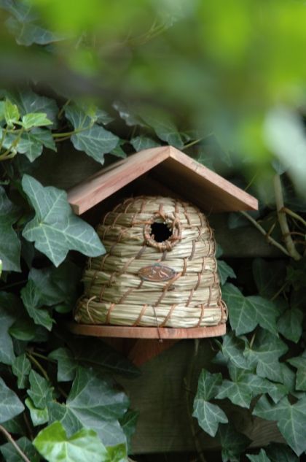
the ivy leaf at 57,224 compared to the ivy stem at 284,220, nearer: ivy leaf
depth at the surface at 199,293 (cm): 106.7
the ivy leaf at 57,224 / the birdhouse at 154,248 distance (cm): 10.5
